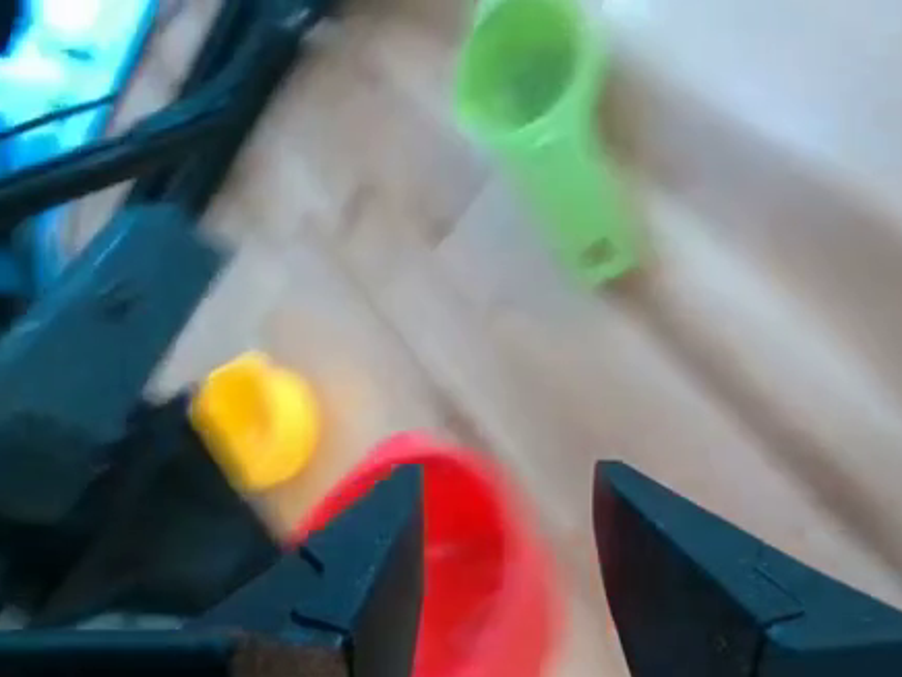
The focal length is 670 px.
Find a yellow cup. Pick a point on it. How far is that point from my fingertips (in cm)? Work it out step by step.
Where the fingertips would meet: pixel (519, 489), depth: about 10.9 cm
Yellow cup: pixel (255, 415), depth: about 39.8 cm
Forward = object depth - fingertip depth = 39.8 - 10.9 = 28.9 cm
Right of the fingertips: about -12.9 cm
Down from the fingertips: about 0.5 cm
Total distance = sqrt(forward^2 + right^2 + down^2) = sqrt(28.9^2 + (-12.9)^2 + 0.5^2) = 31.7 cm
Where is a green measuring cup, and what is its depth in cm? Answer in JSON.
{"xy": [534, 52], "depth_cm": 31.1}
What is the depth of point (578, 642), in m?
0.288
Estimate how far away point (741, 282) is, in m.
0.260
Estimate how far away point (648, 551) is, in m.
0.083
